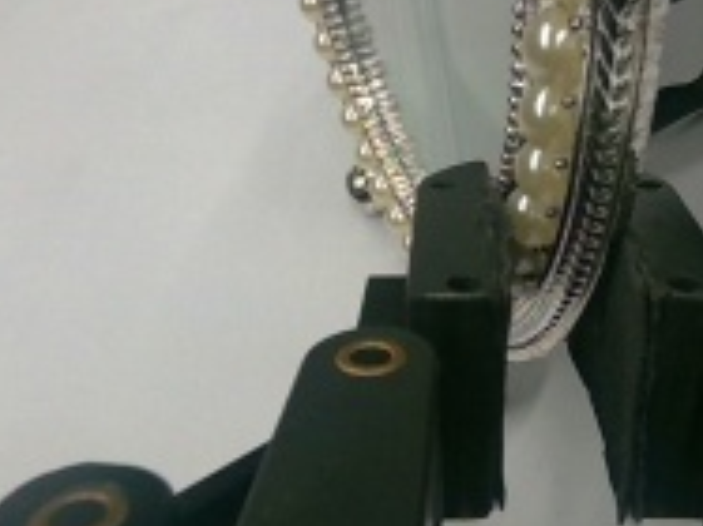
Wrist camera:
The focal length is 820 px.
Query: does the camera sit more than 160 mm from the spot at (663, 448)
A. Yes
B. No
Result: B. No
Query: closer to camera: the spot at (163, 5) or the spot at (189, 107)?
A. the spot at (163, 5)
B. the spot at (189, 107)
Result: B. the spot at (189, 107)
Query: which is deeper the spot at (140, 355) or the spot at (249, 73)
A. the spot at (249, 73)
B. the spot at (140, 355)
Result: A. the spot at (249, 73)
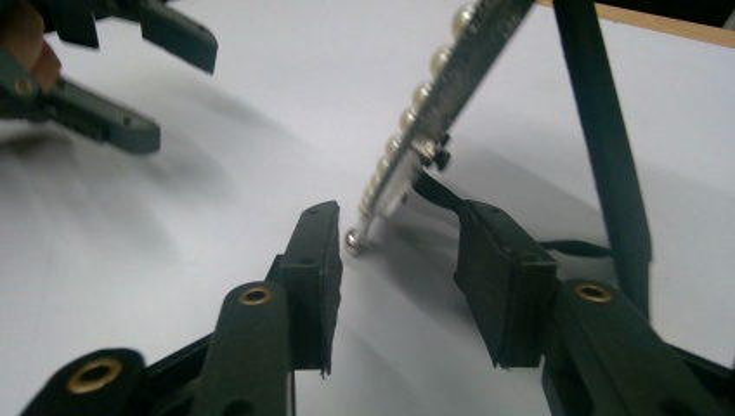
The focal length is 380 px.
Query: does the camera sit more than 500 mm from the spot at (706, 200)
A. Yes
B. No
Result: B. No
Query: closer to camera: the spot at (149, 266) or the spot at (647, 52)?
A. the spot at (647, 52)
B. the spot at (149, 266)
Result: B. the spot at (149, 266)
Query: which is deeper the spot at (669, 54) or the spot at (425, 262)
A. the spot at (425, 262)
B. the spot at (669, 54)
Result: B. the spot at (669, 54)
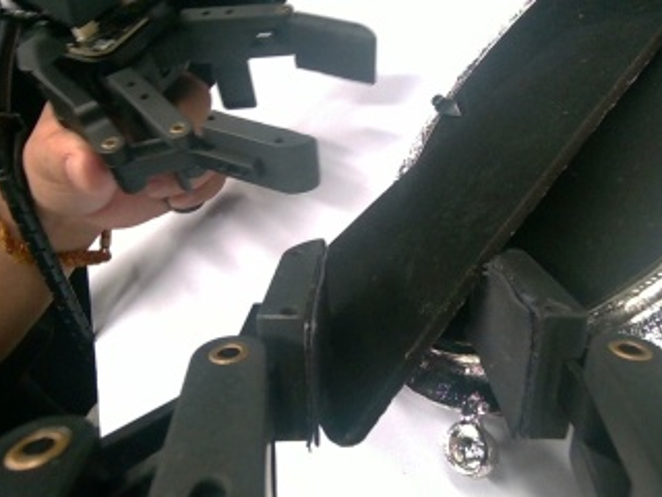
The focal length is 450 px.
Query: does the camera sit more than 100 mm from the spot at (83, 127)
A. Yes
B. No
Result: A. Yes
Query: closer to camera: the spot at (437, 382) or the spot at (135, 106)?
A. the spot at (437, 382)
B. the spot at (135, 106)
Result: A. the spot at (437, 382)
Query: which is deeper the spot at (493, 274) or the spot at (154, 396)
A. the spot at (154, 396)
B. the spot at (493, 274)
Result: A. the spot at (154, 396)
